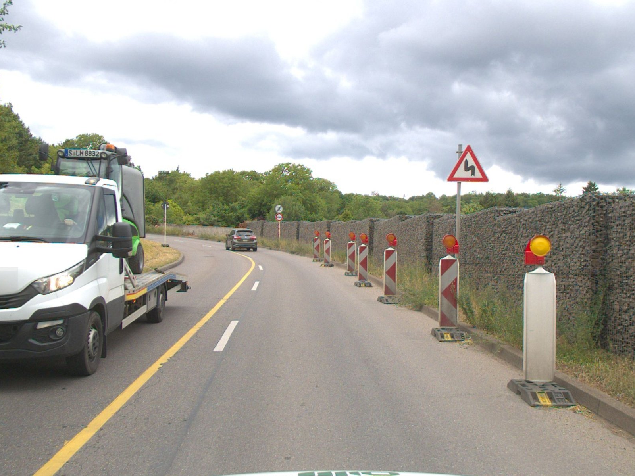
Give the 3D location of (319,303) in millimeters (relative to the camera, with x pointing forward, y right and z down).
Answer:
(14507, 51, 1410)

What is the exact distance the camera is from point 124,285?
809cm

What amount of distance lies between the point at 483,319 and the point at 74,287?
6.08 metres

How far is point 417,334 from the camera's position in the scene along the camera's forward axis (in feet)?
33.8

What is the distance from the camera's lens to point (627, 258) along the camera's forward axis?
309 inches

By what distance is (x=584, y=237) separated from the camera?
8655 mm

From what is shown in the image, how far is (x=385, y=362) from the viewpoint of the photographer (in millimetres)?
7883

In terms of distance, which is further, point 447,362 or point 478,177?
point 478,177

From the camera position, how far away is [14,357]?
21.9 feet

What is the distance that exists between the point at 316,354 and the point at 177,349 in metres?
1.88

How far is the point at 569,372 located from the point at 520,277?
4.21 m

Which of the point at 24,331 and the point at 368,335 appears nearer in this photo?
the point at 24,331

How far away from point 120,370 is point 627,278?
20.2 feet

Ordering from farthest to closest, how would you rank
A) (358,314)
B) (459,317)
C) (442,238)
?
(442,238)
(358,314)
(459,317)

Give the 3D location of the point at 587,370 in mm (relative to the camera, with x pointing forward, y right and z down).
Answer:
(6890, 2903, 1353)

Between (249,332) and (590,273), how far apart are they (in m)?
5.12

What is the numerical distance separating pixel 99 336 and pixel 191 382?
1242 millimetres

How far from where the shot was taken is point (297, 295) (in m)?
16.1

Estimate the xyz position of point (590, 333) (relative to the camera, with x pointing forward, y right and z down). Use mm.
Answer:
(7965, 3385, 1123)

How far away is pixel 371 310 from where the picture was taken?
1329 cm

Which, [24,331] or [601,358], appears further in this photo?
[601,358]

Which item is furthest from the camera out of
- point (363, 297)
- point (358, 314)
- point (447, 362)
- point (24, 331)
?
point (363, 297)

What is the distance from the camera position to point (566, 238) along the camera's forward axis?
9207 mm
